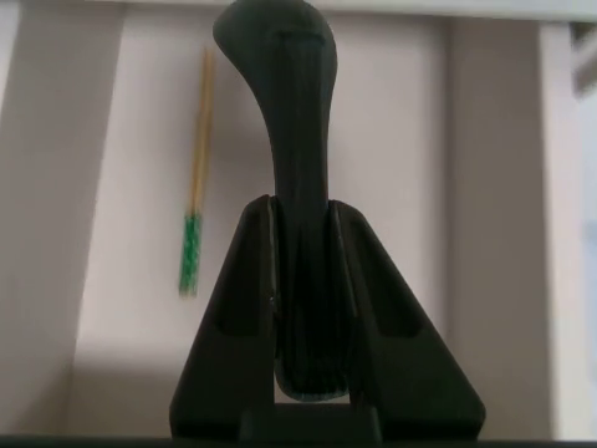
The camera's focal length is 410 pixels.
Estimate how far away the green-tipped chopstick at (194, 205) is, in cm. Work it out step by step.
Physical span ≈ 23.9 cm
Opposite edges: (187, 295), (209, 49)
Apparent span = √((209 − 187)² + (295 − 49)²) = 247 px
Distance = focal length × physical span / apparent span = 410 × 23.9 / 247 = 39.7 cm
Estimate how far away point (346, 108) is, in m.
0.381
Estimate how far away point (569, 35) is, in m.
0.226
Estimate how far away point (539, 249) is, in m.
0.230
